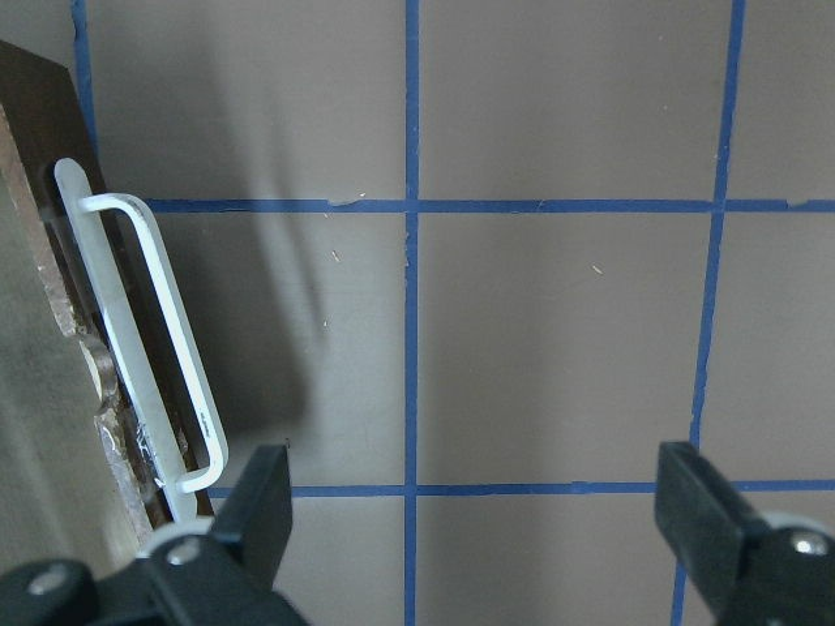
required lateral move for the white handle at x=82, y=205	Left.
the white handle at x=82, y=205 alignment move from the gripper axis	187 millimeters left; 60 millimeters up.
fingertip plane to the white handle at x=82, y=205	157 millimeters.
